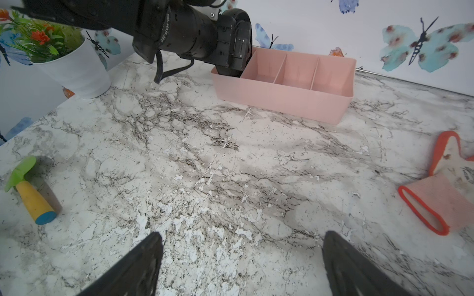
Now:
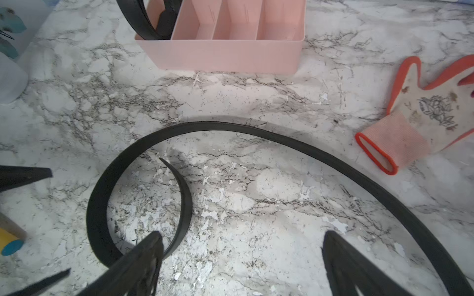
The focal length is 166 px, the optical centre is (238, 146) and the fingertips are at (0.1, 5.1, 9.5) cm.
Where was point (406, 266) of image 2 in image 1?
out of view
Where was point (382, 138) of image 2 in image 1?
[428, 196]
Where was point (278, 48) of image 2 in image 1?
[328, 100]
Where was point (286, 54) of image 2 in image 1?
[334, 106]
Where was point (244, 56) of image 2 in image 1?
[296, 101]
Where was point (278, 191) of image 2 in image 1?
[317, 226]
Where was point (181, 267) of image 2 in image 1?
[205, 283]
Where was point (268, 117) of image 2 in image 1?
[311, 154]
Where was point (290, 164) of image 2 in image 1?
[331, 202]
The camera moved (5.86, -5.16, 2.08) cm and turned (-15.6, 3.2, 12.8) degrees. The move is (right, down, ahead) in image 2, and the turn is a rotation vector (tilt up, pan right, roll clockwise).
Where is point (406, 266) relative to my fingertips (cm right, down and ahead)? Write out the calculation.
Match in image 1: out of view, so can't triangulate
Estimated depth ≈ 21.0 cm
Right of the camera ≈ 21.4 cm
Down from the camera ≈ 14.2 cm
Offset = (right, down, depth) − fingertips = (21.4, 14.2, 21.0) − (0.1, 5.1, 9.5) = (21.3, 9.1, 11.5) cm
Between the fingers? no
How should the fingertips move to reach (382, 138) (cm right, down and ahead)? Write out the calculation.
Match in image 1: (428, 196)
Lens distortion: small, but non-square pixels can throw off triangulation
Estimated depth ≈ 24.0 cm
Right of the camera = (x − centre x) × depth / focal length = (382 − 238) × 24.0 / 166 = 20.8 cm
Down from the camera = (y − centre y) × depth / focal length = (138 − 146) × 24.0 / 166 = -1.2 cm
Offset = (right, down, depth) − fingertips = (20.8, -1.2, 24.0) − (0.1, 5.1, 9.5) = (20.7, -6.3, 14.5) cm
Between the fingers? no
